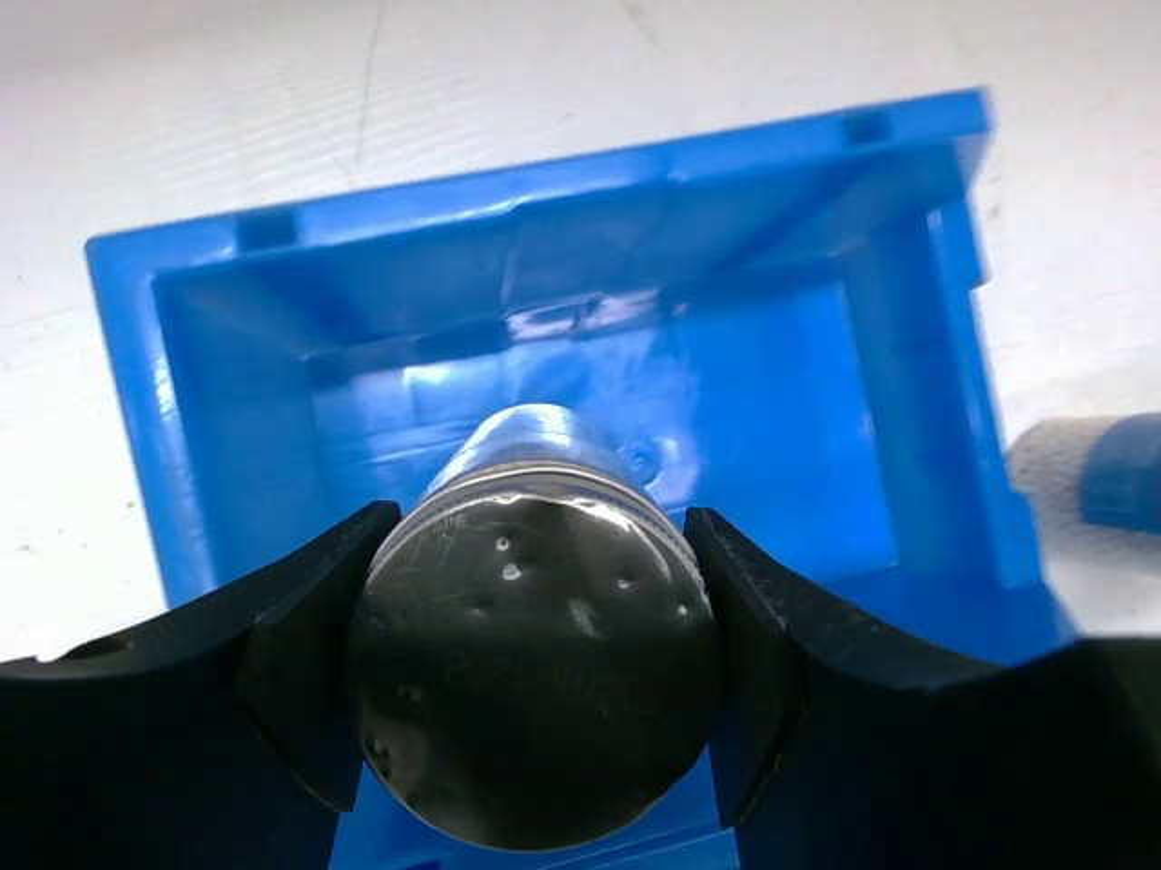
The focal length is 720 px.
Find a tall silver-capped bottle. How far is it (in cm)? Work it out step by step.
Pixel: (530, 675)
Edge pixels: (390, 792), (664, 517)
Span in the image = sqrt((664 - 390)^2 + (792 - 517)^2) = 388 px
Actual span ≈ 5.6 cm
Depth = focal length * actual span / span in the image = 720 * 5.6 / 388 = 10.4 cm
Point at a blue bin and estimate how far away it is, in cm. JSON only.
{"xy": [545, 173], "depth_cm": 15.6}
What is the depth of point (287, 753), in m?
0.090
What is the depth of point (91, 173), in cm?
24.9
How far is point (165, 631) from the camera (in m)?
0.081
